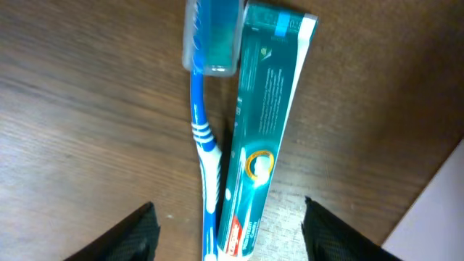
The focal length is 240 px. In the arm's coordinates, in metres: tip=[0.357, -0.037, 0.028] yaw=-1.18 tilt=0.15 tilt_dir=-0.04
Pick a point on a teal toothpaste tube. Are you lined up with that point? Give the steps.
Teal toothpaste tube: pixel (279, 29)
Spot straight below the gripper: (227, 180)
Error right in the picture: about 0.022 m
Error up in the picture: about 0.072 m
Picture right, in the arm's axes = (cos(yaw), sin(yaw)) = (cos(-1.18), sin(-1.18)) = (0.381, -0.925)
Picture up, in the arm's axes = (-sin(yaw), cos(yaw)) = (0.925, 0.381)
Move = error right * picture right + error up * picture up = 0.022 * (0.381, -0.925) + 0.072 * (0.925, 0.381) = (0.075, 0.007) m
Goal = tip + move = (0.357, -0.037) + (0.075, 0.007) = (0.432, -0.030) m
Length of the move = sqrt(0.075^2 + 0.007^2) = 0.075 m
Lined up (within 0.02 m)? 0.075 >= 0.02, so no
